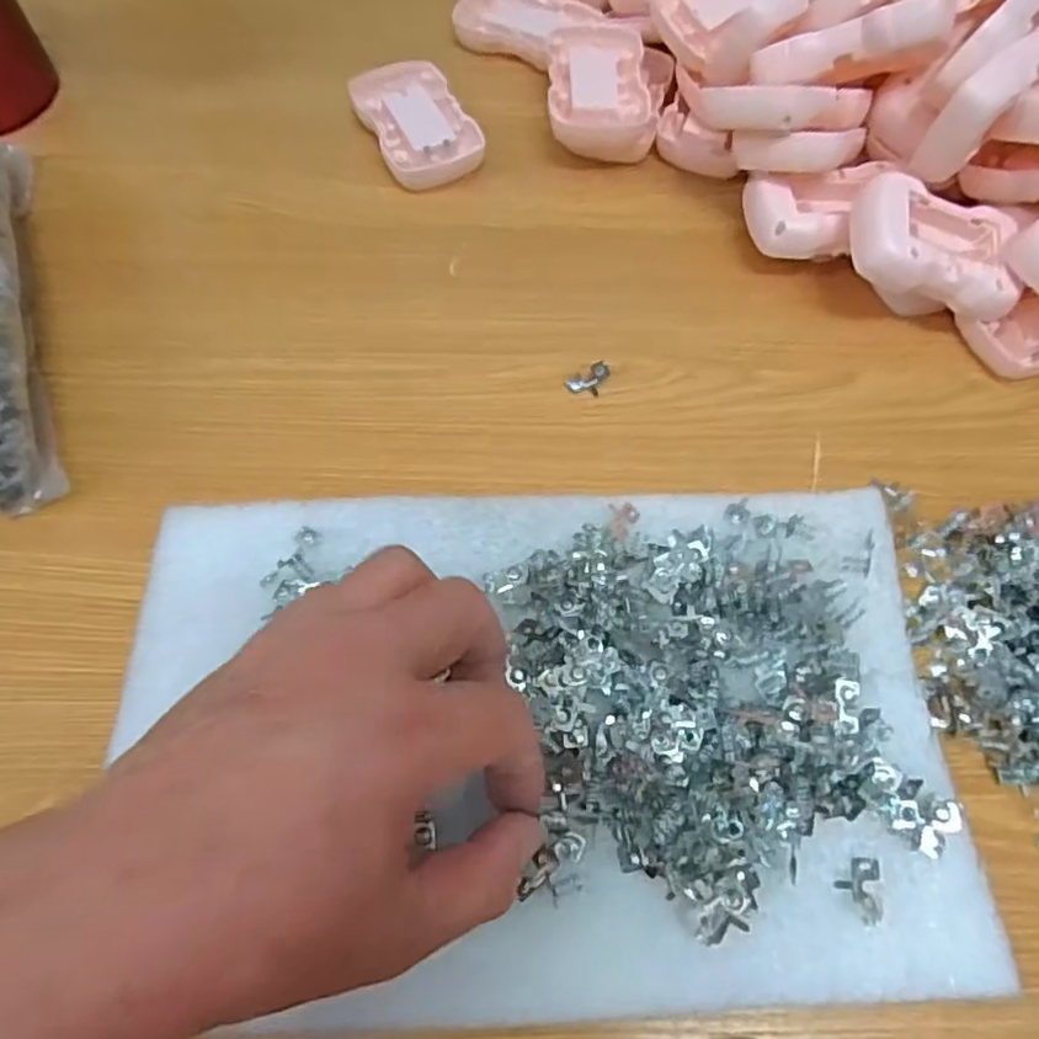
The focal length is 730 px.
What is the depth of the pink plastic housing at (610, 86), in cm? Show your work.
Edge pixels: (606, 26), (606, 162)
True span ≈ 7.8 cm
Span in the image = 162 − 26 = 136 px
Depth = focal length × true span / span in the image = 730 × 7.8 / 136 = 41.9 cm
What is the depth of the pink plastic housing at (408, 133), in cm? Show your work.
Edge pixels: (386, 65), (454, 181)
True span ≈ 7.7 cm
Span in the image = √((454 − 386)² + (181 − 65)²) = 134 px
Depth = focal length × true span / span in the image = 730 × 7.7 / 134 = 41.9 cm
